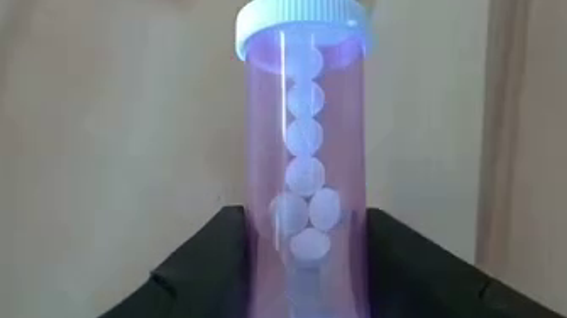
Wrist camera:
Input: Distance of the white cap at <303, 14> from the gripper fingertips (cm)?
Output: About 4.3 cm.
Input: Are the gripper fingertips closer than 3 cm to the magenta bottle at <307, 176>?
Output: Yes.
